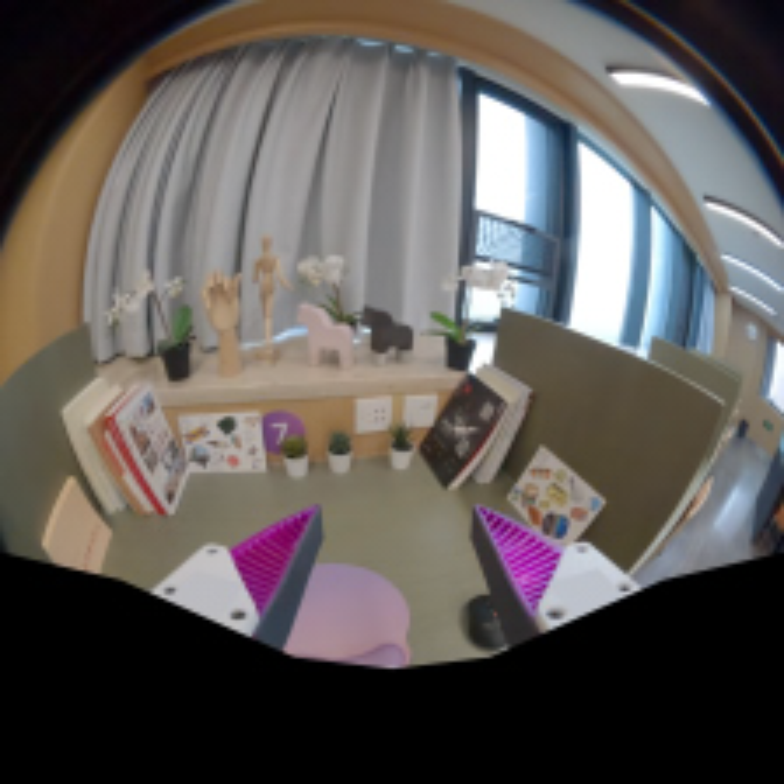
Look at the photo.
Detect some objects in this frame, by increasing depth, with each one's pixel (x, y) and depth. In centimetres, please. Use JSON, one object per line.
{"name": "black computer mouse", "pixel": [484, 631], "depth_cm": 32.0}
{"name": "white book", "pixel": [159, 463], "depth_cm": 49.6}
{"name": "sticker sheet", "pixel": [551, 498], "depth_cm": 54.4}
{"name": "wooden hand model", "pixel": [218, 292], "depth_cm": 58.0}
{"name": "white potted orchid", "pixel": [173, 348], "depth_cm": 58.4}
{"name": "sticker sheet", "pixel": [211, 442], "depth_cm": 62.9}
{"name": "white book", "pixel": [509, 390], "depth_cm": 65.0}
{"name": "small potted plant", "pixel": [295, 449], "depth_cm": 67.2}
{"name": "wooden mannequin figure", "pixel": [267, 271], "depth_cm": 70.2}
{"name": "black book", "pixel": [456, 442], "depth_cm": 70.4}
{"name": "small potted plant", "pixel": [341, 453], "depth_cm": 71.1}
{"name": "pink horse figurine", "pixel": [323, 334], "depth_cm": 71.9}
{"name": "white potted orchid", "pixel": [313, 271], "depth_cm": 72.4}
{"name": "small potted plant", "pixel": [400, 446], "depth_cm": 75.3}
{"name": "black horse figurine", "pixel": [386, 334], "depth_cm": 76.8}
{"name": "white potted orchid", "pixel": [456, 337], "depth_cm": 77.7}

